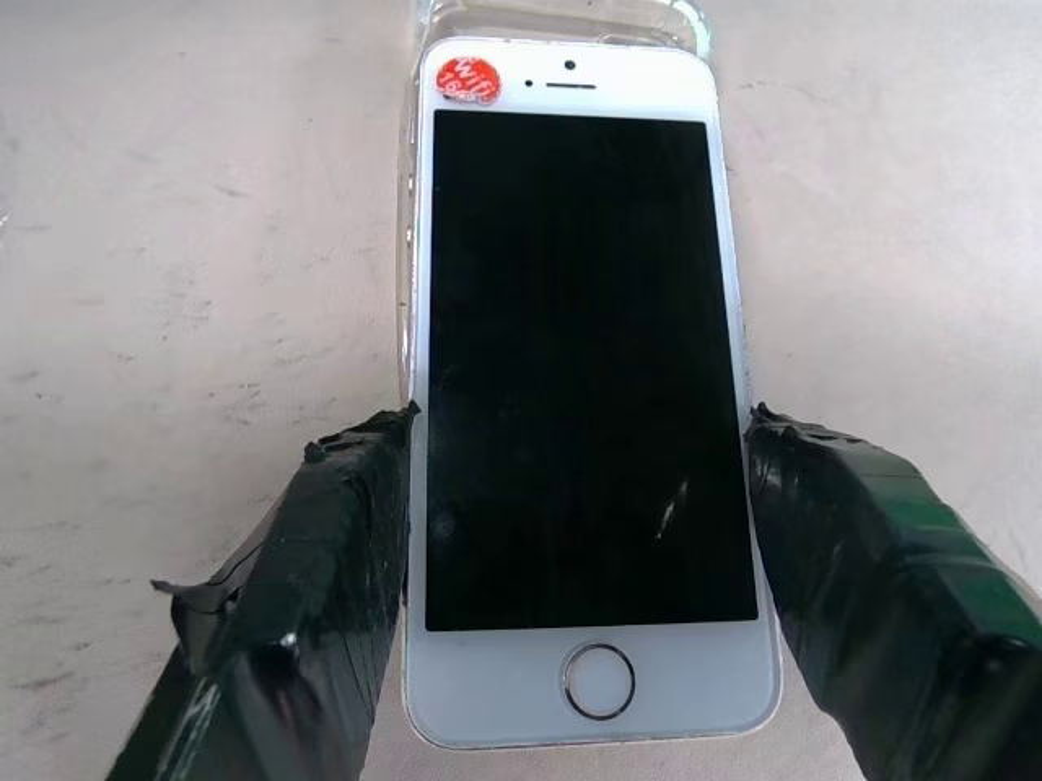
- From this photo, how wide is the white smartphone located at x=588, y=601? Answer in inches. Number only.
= 2.1
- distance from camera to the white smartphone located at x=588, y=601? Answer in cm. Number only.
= 9.4
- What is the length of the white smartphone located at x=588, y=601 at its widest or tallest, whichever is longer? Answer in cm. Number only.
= 12.1
